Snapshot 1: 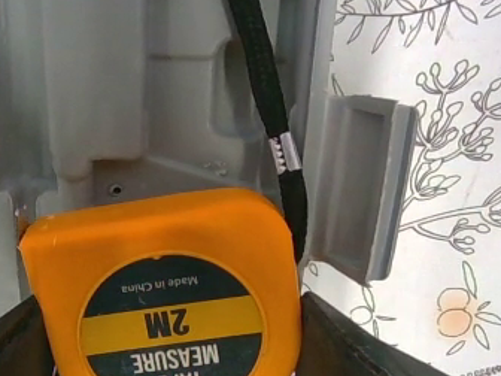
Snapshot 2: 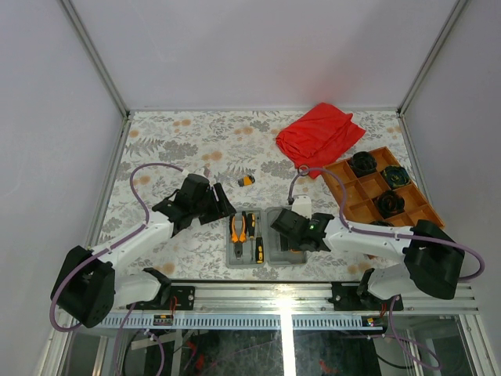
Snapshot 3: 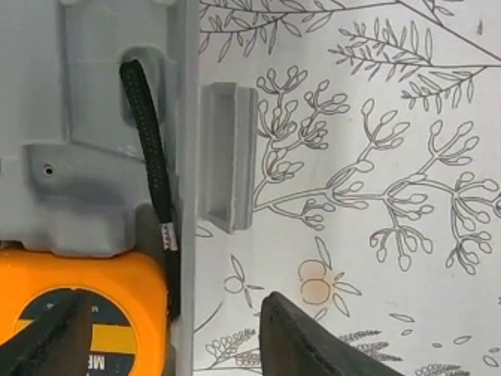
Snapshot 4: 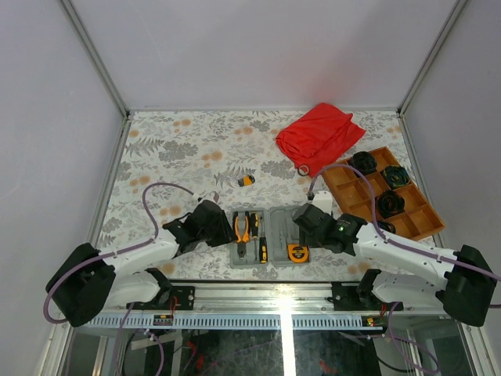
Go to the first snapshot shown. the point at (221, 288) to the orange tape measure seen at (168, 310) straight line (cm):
1.3
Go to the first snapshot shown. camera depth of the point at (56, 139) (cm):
13.9
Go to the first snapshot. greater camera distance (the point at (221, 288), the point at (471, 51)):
point at (471, 51)
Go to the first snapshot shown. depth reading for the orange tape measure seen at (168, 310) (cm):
12.6
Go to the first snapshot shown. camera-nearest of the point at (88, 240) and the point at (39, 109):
point at (88, 240)
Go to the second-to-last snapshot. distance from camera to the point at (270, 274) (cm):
21.1
